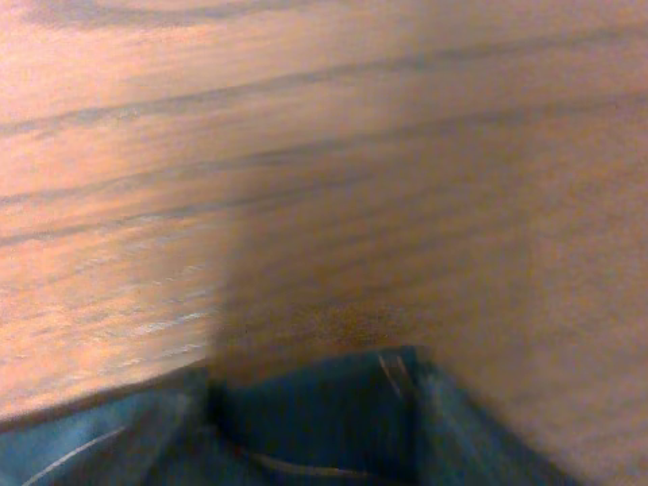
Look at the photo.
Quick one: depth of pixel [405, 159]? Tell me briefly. The camera is separated from pixel [405, 159] by 10.5 cm.
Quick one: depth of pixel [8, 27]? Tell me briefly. Pixel [8, 27] sits 11.4 cm from the camera.
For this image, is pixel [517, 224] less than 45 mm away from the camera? No
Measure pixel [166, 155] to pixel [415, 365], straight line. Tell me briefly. Between pixel [166, 155] and pixel [415, 365], the distance is 7.8 cm.
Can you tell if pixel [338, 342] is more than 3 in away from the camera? Yes
